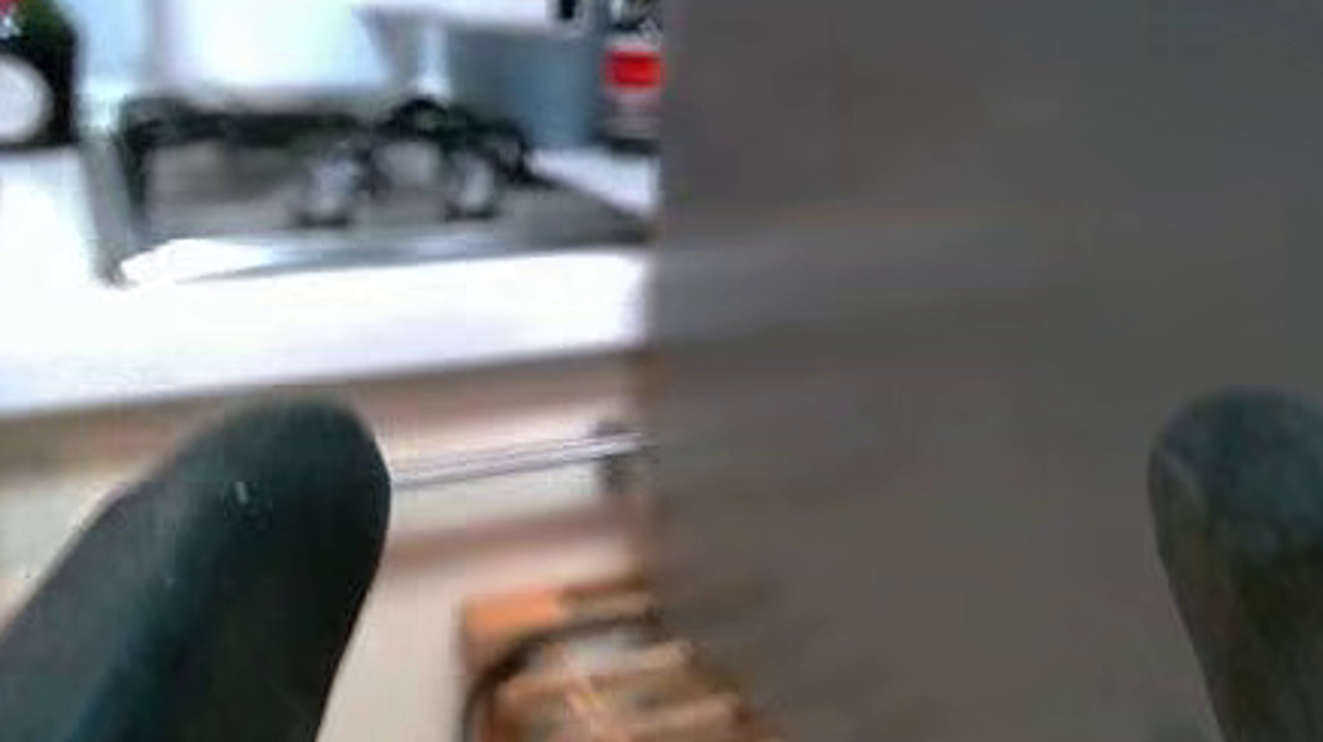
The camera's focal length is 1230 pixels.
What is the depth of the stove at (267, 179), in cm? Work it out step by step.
Actual size ≈ 25.7 cm
Edge pixels: (88, 194), (532, 158)
Size in the image = sqrt((532 - 88)^2 + (194 - 158)^2) = 445 px
Depth = focal length * actual size / size in the image = 1230 * 25.7 / 445 = 71.0 cm
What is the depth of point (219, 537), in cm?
7.4
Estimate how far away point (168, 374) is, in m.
0.505
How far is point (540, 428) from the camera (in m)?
0.597
